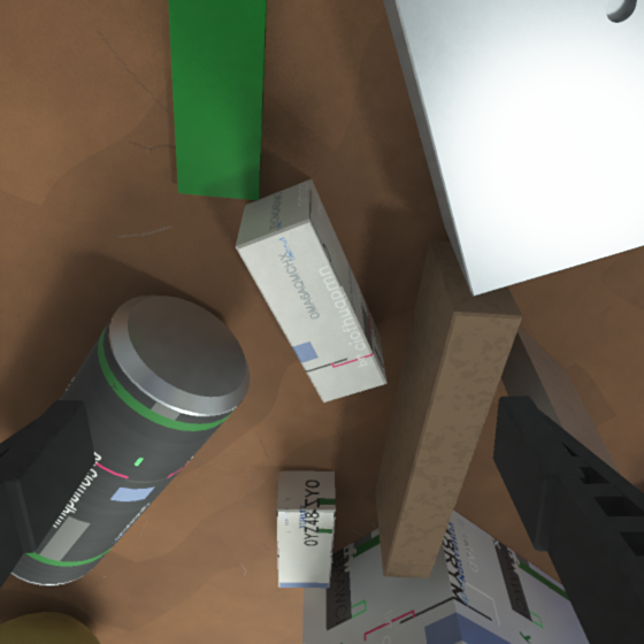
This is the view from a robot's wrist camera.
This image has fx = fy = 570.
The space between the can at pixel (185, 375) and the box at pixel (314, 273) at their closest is 0.8 inches.
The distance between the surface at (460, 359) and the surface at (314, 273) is 2.1 inches.
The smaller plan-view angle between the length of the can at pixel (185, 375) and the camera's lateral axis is 54 deg.
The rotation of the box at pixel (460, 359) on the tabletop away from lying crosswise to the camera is 85 deg.
